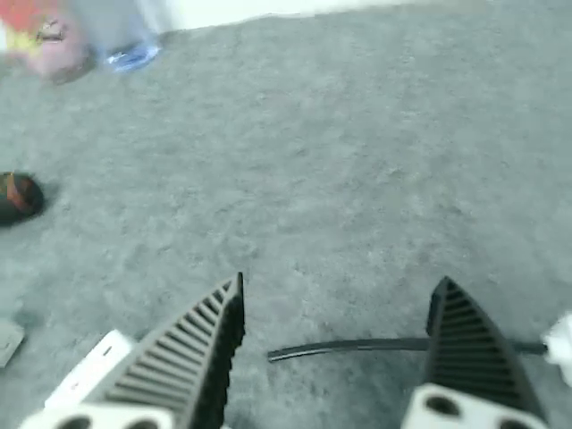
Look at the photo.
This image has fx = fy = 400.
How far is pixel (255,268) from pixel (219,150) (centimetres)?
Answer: Close to 11.4 cm.
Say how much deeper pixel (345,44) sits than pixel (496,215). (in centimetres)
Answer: Pixel (345,44) sits 13.6 cm further back.
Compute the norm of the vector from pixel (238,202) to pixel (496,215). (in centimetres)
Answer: Roughly 16.5 cm in a straight line.
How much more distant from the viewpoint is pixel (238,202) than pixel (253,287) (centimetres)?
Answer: My estimate is 4.2 cm.
